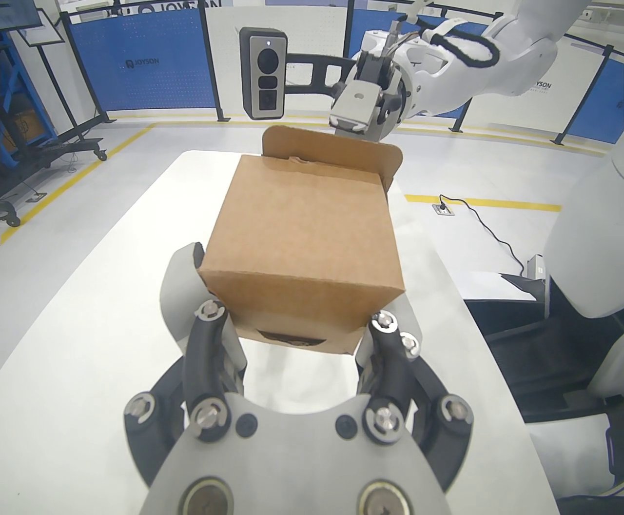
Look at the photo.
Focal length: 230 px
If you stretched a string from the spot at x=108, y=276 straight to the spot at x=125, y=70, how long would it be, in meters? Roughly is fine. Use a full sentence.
The spot at x=108, y=276 and the spot at x=125, y=70 are 3.45 meters apart.
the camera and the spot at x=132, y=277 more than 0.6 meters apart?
No
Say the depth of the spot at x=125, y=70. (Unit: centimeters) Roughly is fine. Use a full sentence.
Along the camera's viewing axis, the spot at x=125, y=70 is 243 centimeters out.
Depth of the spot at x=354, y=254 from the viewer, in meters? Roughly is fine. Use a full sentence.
The depth of the spot at x=354, y=254 is 0.09 meters.
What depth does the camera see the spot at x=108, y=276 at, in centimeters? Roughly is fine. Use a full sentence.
The distance between the lens and the spot at x=108, y=276 is 34 centimeters.
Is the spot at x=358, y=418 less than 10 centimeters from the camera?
Yes
